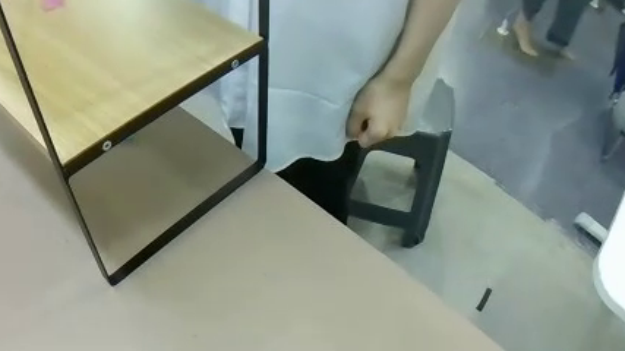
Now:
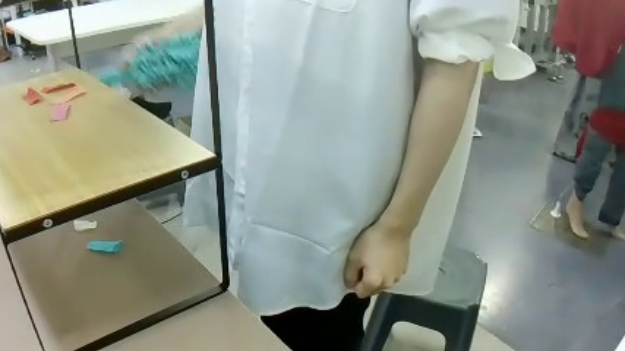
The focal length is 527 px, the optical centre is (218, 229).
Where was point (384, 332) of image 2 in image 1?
[357, 159]
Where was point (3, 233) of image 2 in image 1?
[63, 167]
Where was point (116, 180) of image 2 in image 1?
[164, 81]
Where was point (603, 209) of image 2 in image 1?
[552, 30]
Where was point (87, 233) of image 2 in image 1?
hidden
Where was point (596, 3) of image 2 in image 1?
out of view
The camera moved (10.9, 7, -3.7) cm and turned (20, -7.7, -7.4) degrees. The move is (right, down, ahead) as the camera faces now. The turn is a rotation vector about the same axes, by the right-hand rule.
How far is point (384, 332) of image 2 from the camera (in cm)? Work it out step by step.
Match in image 1: (357, 159)
Lens distortion: too large to triangulate
Estimated depth ~ 131.6 cm
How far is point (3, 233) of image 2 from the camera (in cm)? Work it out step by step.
Match in image 1: (63, 167)
Lens distortion: too large to triangulate
Estimated depth ~ 39.6 cm
